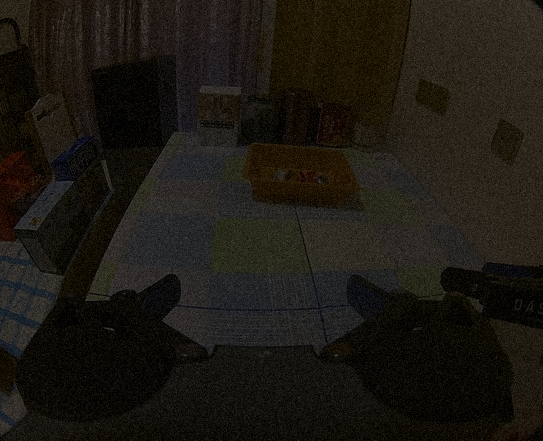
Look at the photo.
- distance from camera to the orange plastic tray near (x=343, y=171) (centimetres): 66.3
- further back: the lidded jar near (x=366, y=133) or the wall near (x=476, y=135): lidded jar
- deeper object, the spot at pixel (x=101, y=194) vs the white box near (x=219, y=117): spot at pixel (x=101, y=194)
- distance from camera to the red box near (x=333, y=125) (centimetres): 83.6
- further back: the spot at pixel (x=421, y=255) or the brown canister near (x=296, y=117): brown canister near (x=296, y=117)
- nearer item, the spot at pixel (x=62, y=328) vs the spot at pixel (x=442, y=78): spot at pixel (x=62, y=328)
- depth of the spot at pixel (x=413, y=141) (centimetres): 79.3
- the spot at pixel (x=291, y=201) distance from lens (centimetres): 61.8
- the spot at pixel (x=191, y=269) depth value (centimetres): 42.5
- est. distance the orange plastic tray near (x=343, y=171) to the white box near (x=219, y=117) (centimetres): 41.3
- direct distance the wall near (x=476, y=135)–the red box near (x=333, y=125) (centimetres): 49.3
